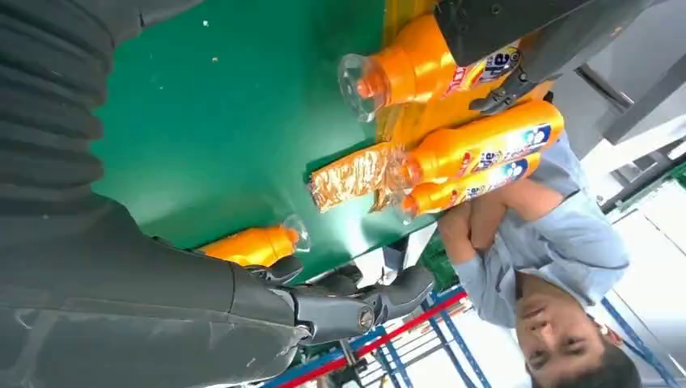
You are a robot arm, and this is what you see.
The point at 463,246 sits 35 in from the camera.
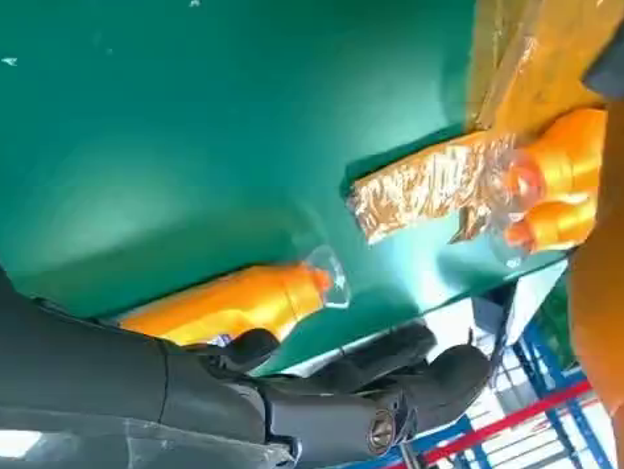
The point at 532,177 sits 19 in from the camera.
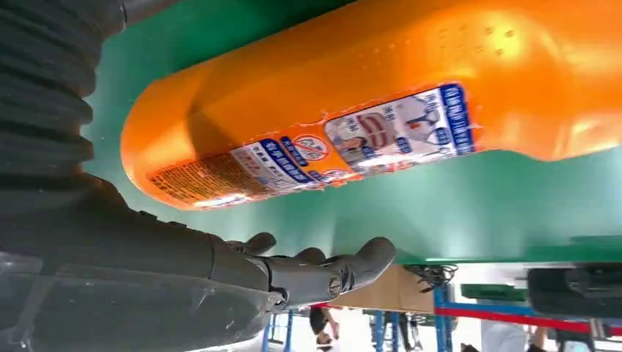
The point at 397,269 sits 30 in from the camera.
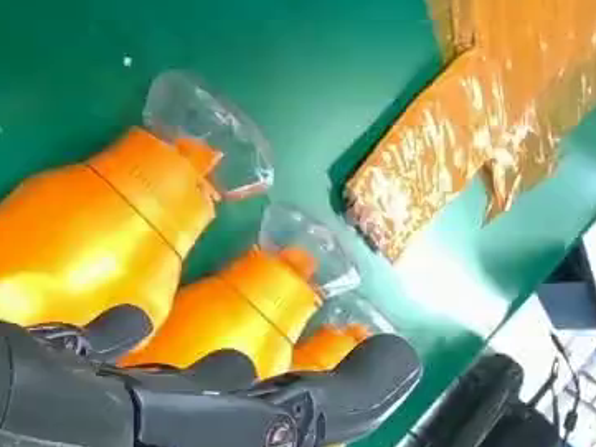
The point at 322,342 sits 19 in from the camera.
